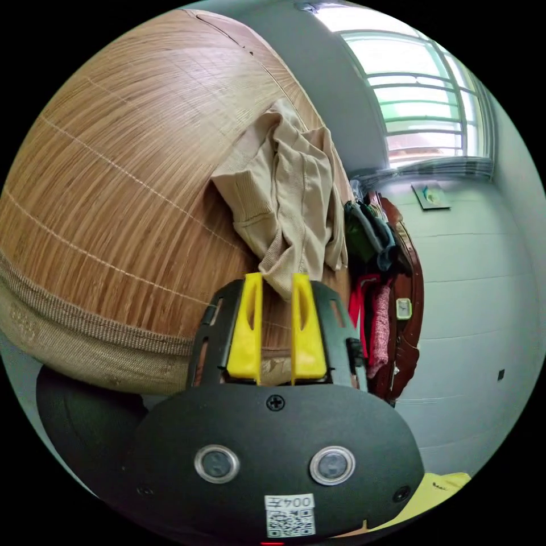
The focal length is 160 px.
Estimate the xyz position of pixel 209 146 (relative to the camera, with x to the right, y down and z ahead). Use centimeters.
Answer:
(-11.1, -22.6, 20.5)

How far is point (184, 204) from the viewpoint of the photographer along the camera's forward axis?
0.179 meters

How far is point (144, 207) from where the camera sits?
13.7 cm

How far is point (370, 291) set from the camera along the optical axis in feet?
4.492

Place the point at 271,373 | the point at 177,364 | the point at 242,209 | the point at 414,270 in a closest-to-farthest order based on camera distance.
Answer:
the point at 177,364
the point at 242,209
the point at 271,373
the point at 414,270

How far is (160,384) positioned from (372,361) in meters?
1.274

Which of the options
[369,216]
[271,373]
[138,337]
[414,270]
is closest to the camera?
[138,337]

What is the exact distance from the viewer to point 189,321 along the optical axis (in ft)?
0.589

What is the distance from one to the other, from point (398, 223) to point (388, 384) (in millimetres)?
2420

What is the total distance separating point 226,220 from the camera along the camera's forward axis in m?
0.238

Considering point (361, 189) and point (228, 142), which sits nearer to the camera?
point (228, 142)

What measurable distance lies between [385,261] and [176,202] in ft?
5.151

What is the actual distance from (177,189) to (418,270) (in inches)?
104.84

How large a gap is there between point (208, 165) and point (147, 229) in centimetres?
14.7

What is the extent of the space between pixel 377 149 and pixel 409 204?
1181mm

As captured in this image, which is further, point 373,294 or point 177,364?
point 373,294

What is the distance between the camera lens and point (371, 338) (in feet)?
3.514

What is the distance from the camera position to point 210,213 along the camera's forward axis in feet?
0.702

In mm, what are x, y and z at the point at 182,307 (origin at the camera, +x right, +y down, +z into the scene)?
(-112, 35, 173)

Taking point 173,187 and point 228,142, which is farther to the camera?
point 228,142

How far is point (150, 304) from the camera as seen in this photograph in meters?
0.142

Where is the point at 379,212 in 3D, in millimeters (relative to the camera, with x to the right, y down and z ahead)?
(1236, -785, 1566)

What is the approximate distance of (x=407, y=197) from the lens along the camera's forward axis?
7.378 feet
